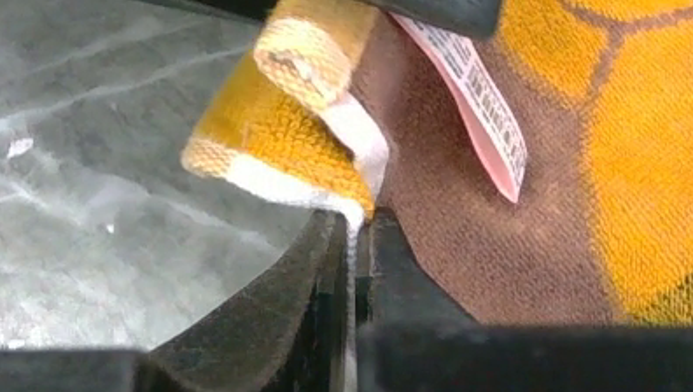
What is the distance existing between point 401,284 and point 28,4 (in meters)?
0.15

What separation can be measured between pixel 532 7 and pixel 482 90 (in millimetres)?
41

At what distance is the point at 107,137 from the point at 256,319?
0.12m

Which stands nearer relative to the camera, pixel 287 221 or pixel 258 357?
pixel 258 357

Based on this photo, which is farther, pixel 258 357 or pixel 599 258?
pixel 599 258

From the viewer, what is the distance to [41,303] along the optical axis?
0.19 meters

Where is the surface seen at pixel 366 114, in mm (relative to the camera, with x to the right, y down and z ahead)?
(4, -15, 136)

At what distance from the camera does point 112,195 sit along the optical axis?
0.19 metres

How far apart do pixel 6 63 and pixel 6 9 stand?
0.049ft

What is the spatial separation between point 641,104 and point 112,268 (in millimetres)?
135

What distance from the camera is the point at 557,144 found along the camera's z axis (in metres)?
0.18

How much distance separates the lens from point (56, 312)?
0.19 m

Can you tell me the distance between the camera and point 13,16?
20.2 cm

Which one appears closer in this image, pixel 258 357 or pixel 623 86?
pixel 258 357

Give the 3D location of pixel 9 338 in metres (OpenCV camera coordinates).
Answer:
(-0.081, 0.034, 0.192)

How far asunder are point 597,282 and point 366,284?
0.10 meters

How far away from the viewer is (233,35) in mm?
196

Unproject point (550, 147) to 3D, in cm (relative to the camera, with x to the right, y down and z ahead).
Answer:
(4.9, -1.2, 18.0)

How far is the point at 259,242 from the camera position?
0.19 metres

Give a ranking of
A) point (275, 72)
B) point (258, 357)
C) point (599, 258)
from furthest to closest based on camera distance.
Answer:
point (599, 258) → point (275, 72) → point (258, 357)

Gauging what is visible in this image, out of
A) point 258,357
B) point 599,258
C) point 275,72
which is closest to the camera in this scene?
point 258,357

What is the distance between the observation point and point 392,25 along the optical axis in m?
0.14

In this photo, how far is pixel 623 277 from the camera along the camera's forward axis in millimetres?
175
